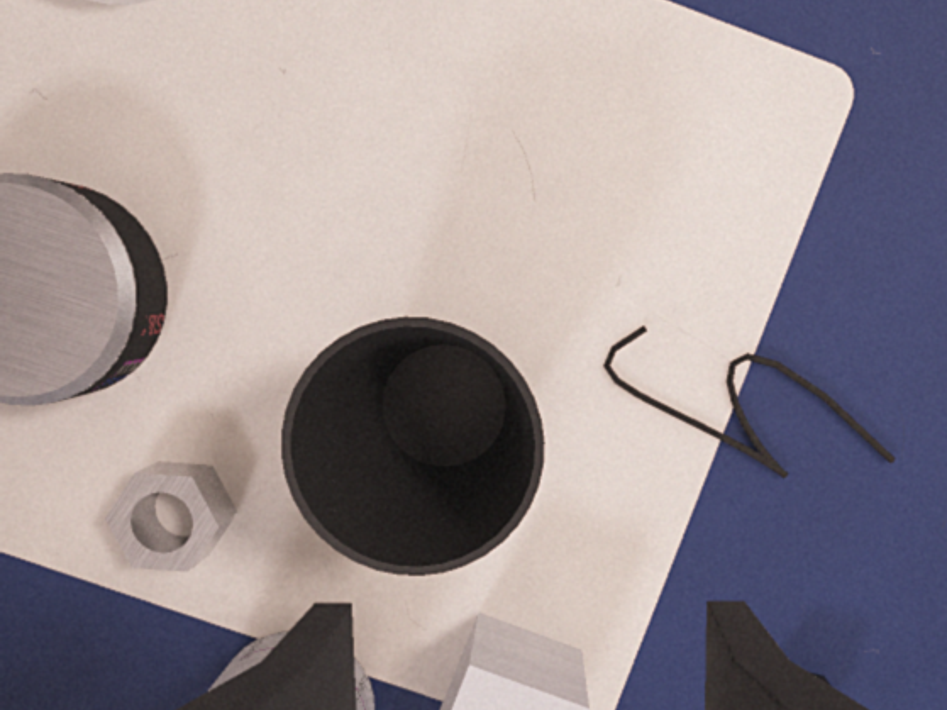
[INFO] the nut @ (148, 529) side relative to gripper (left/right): left
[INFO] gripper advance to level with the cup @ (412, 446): 0.168 m
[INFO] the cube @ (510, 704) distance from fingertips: 0.149 m
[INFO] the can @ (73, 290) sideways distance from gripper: left by 0.169 m
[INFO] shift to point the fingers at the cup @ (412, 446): left by 0.053 m and up by 0.005 m
